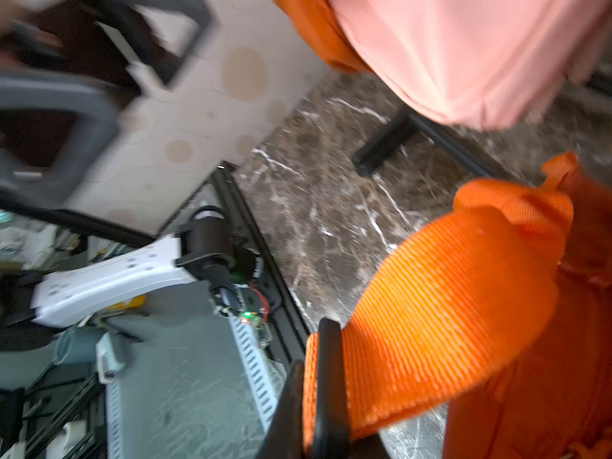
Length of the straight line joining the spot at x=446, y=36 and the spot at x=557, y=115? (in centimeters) About 27.5 cm apart.
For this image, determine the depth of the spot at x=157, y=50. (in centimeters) Roughly 19.4 cm.
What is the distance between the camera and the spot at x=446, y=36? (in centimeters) Depth: 17.3 cm.
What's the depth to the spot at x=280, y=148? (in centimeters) Looks like 58.1 cm.
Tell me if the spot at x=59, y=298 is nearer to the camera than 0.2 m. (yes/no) No
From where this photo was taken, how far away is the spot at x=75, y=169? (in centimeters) Close to 13.0 cm.
